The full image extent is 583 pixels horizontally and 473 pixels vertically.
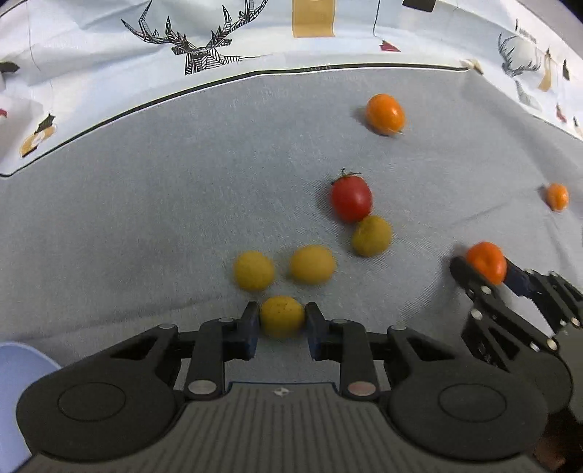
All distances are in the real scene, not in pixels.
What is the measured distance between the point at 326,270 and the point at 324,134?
126mm

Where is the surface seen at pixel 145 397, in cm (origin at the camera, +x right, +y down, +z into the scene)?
(-3.3, 3.7, 5.1)

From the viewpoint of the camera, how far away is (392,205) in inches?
7.79

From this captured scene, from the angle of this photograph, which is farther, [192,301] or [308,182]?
[308,182]

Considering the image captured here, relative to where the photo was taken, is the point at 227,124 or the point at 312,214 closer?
the point at 312,214

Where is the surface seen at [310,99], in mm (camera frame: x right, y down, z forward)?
(24, -139, 233)

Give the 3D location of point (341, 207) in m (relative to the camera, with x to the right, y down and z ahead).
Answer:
(0.039, -0.025, 0.180)

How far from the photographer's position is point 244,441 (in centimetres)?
4.3

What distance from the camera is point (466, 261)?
170 millimetres

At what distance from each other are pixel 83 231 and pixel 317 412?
0.685 ft

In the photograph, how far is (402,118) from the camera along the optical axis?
0.21 meters

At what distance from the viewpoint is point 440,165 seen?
218mm

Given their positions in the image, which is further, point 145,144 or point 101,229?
point 145,144

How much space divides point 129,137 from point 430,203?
0.27 meters

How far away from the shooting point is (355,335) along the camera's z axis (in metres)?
0.09

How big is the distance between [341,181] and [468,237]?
12.2cm

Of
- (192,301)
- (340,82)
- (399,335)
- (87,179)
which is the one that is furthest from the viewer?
(340,82)

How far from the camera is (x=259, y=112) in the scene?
0.22 m

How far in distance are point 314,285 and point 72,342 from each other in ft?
0.58

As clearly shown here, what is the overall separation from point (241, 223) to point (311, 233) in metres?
0.05

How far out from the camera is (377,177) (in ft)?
0.68

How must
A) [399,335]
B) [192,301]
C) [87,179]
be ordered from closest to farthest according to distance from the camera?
[399,335] < [192,301] < [87,179]

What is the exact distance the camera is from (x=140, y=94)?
23.1cm
